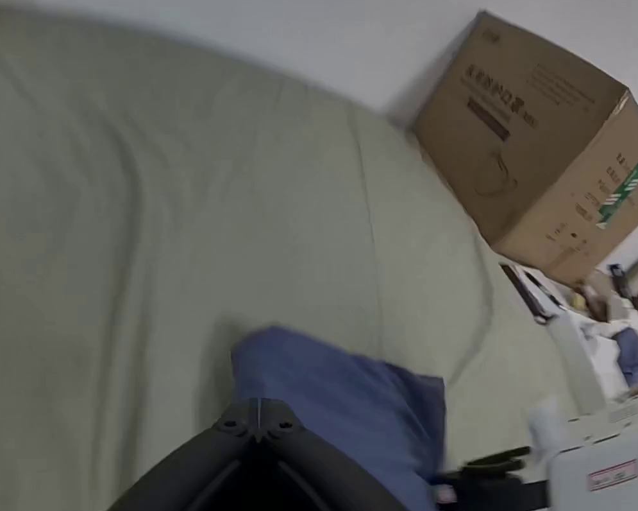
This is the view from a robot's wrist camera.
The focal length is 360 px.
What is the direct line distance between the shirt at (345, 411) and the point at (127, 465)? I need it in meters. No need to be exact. 0.18 m
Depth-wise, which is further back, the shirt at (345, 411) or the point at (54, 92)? the point at (54, 92)
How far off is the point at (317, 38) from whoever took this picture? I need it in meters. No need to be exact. 0.94 m
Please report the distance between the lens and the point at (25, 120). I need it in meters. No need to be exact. 0.33 m
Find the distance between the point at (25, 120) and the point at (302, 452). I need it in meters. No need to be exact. 0.49 m
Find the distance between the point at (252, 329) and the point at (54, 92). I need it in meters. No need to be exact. 0.45 m
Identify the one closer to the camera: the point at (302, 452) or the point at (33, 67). the point at (302, 452)
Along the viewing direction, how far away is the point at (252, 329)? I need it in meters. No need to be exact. 0.32 m
